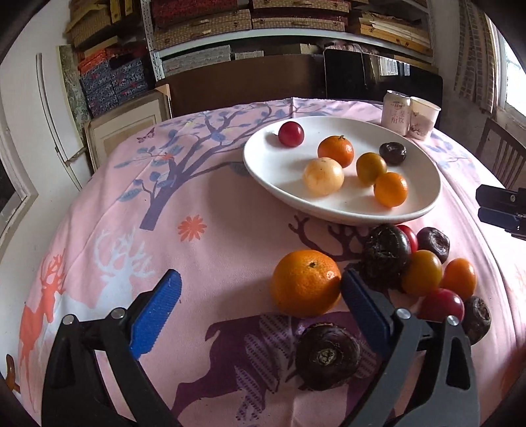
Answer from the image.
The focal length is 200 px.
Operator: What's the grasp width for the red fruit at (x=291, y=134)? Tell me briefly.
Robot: Something like 3.7 cm.
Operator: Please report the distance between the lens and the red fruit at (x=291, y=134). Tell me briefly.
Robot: Around 26.7 cm.
